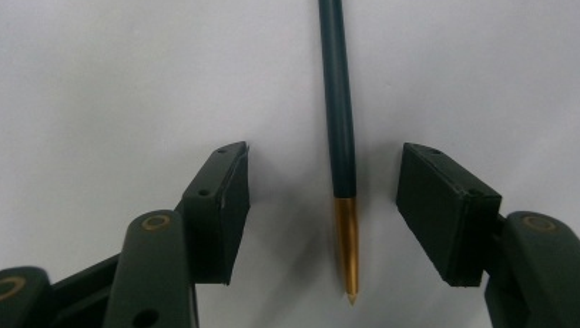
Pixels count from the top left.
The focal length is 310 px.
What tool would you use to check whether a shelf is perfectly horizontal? A spirit level
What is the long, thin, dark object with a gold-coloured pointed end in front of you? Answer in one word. Pen
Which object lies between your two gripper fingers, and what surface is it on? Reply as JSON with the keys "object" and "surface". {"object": "pen", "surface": "white surface"}
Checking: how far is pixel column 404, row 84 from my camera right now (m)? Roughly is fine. 0.10
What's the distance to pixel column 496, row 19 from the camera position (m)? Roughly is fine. 0.10
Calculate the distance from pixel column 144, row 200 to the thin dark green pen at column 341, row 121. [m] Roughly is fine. 0.07
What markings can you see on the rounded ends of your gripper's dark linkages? Brownish rings
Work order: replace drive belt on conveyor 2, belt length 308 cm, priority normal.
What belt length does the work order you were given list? The work order lists a belt length of 308 cm.
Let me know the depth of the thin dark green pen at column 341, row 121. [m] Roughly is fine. 0.10
